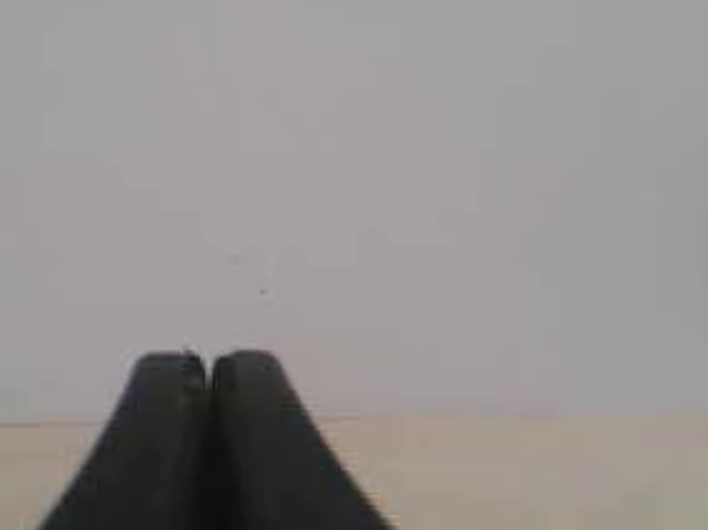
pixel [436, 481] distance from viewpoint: 69.6 centimetres.
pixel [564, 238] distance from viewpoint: 72.9 centimetres.
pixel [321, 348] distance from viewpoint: 73.0 centimetres.
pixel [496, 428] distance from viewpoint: 76.4 centimetres.
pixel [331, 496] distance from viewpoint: 9.2 centimetres.
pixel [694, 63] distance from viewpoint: 69.9 centimetres.
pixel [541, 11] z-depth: 67.2 centimetres.
